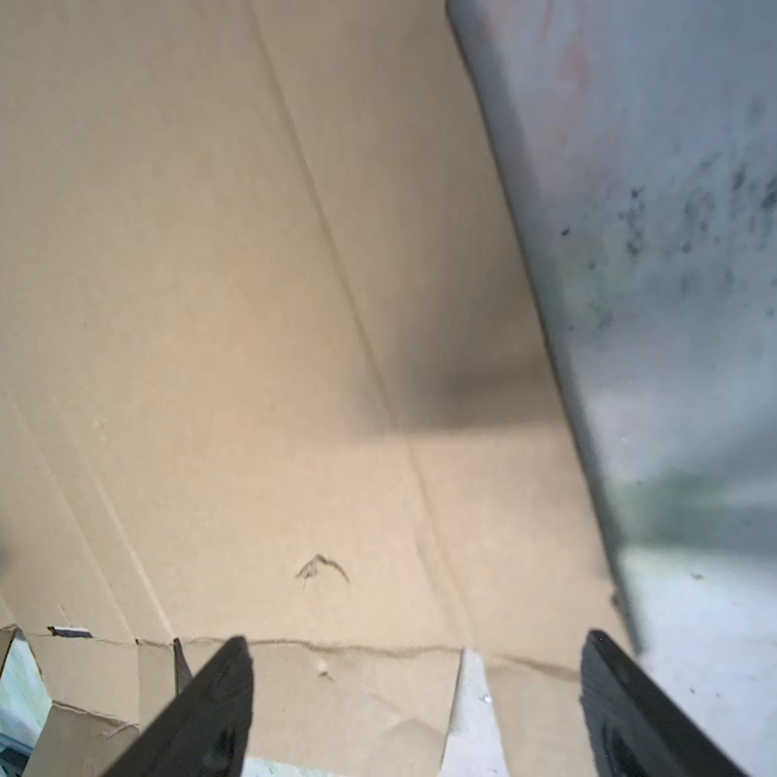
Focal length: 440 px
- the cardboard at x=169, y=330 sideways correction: left by 3.4 in
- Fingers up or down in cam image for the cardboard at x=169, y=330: up
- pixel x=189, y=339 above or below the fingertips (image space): above
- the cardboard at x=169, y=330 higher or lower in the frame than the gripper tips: higher
